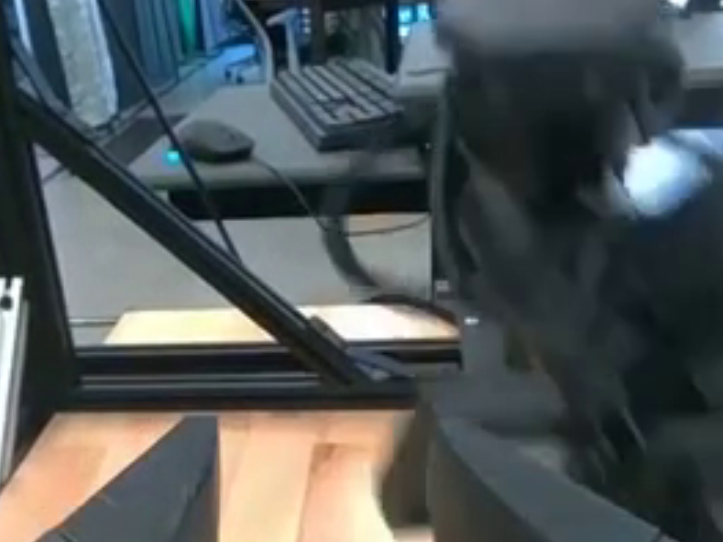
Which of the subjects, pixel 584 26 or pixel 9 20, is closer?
pixel 584 26

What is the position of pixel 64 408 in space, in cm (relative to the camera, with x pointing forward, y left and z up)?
(63.0, 21.9, -10.1)

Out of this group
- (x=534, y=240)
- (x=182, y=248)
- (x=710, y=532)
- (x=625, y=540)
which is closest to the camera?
(x=625, y=540)

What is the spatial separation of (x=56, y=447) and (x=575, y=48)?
46.2 cm

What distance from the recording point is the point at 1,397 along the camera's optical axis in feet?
1.846

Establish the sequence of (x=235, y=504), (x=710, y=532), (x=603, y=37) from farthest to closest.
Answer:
(x=235, y=504) > (x=603, y=37) > (x=710, y=532)

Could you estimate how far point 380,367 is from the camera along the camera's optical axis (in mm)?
628

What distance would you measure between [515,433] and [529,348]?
5.6cm

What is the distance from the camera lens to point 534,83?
0.261 metres

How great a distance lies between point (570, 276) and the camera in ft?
0.928

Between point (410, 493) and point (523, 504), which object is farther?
point (410, 493)

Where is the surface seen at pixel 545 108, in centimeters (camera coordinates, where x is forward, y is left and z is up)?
(26.7, -5.2, 4.6)

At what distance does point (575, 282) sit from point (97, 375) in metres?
0.465

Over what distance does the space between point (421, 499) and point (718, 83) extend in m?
0.809

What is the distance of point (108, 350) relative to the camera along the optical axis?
2.226ft

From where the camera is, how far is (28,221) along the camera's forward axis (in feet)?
1.903

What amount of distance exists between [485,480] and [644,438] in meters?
0.167

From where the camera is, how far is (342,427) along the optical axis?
0.601m

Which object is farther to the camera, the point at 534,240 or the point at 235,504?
the point at 235,504

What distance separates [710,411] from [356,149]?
81.8 centimetres

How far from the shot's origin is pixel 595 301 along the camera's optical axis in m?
0.274

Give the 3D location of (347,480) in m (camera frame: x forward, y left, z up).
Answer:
(0.541, 0.009, -0.128)

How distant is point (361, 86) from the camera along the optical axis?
1.215m
